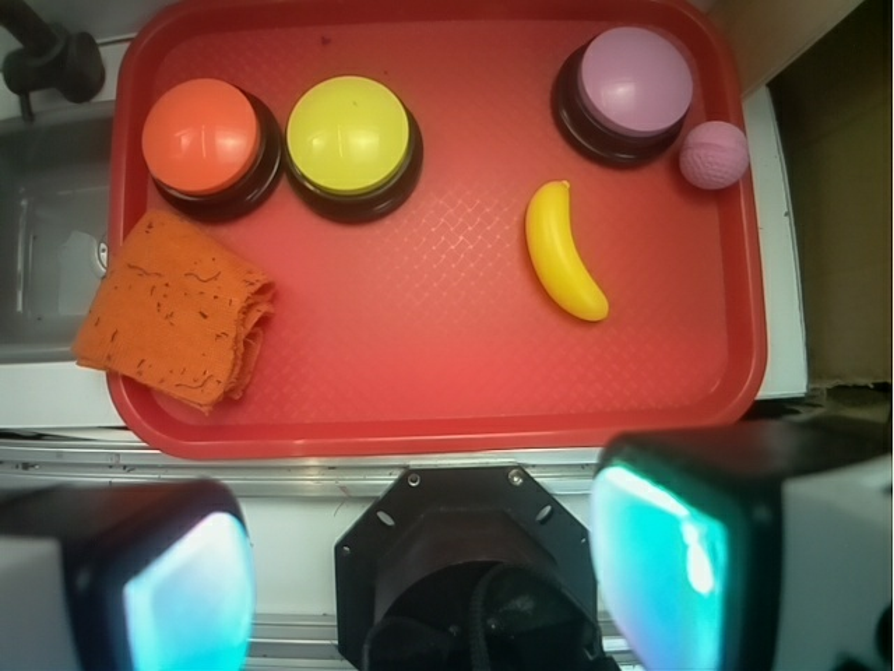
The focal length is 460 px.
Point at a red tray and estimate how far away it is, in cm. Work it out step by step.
Position in the image: (421, 379)
Opposite edges: (109, 229), (756, 229)
Span in the image = 756 − 109 = 647 px
True span ≈ 41.1 cm
Depth = focal length × true span / span in the image = 460 × 41.1 / 647 = 29.2 cm
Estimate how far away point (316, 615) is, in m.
0.284
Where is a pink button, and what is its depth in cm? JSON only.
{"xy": [636, 83], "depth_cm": 26.2}
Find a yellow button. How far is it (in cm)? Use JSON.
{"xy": [351, 137], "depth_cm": 25.8}
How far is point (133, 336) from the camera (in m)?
0.261
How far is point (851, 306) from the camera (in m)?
0.269
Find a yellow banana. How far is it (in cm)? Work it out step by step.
Position in the image: (562, 252)
Opposite edges: (538, 188), (581, 319)
Span in the image = √((581 − 538)² + (319 − 188)²) = 138 px
True span ≈ 8.3 cm
Depth = focal length × true span / span in the image = 460 × 8.3 / 138 = 27.7 cm
